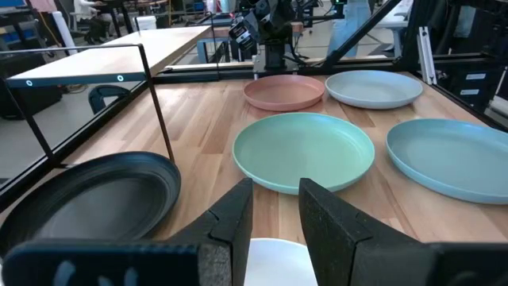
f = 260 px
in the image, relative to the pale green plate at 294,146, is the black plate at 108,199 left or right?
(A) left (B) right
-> A
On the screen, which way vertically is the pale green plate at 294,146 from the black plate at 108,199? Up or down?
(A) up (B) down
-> A
